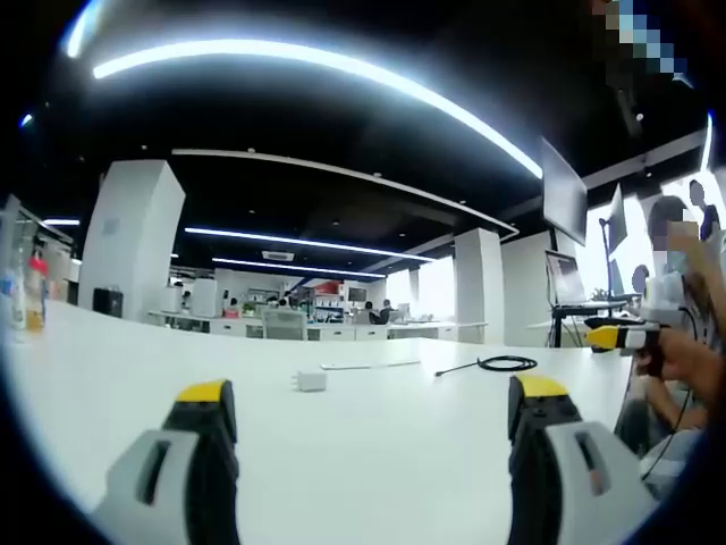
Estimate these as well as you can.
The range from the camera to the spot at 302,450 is 18.5 centimetres.
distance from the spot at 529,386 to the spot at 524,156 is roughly 295.4 centimetres
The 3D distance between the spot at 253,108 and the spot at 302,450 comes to 275.0 centimetres.
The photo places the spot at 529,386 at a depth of 7.6 centimetres.
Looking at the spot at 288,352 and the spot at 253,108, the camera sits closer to the spot at 288,352.
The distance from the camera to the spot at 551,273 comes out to 75.9 centimetres.
